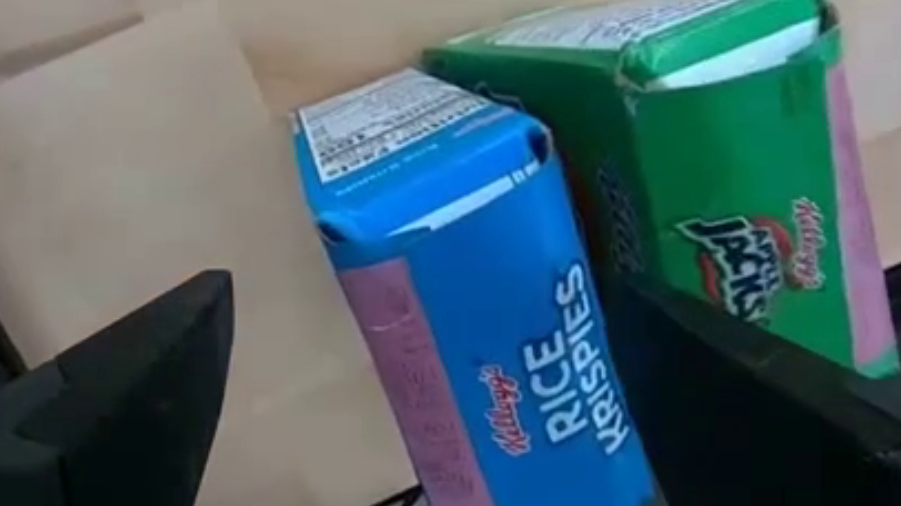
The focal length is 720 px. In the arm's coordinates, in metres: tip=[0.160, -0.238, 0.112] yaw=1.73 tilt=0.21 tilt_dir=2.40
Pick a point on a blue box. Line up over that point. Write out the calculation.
Blue box: pixel (473, 309)
Spot straight below the gripper: (430, 307)
Error right in the picture ≈ 0.005 m
Error up in the picture ≈ 0.001 m
Picture right, in the arm's axes = (cos(yaw), sin(yaw)) = (cos(1.73), sin(1.73)) = (-0.159, 0.987)
Picture up, in the arm's axes = (-sin(yaw), cos(yaw)) = (-0.987, -0.159)
Move = error right × picture right + error up × picture up = 0.005 × (-0.159, 0.987) + 0.001 × (-0.987, -0.159) = (-0.002, 0.005) m
New position = tip + move = (0.160, -0.238) + (-0.002, 0.005) = (0.158, -0.233) m
Length of the move = √((-0.002)² + 0.005²) = 0.005 m
Already lined up (within 0.02 m)? 0.005 < 0.02, so yes
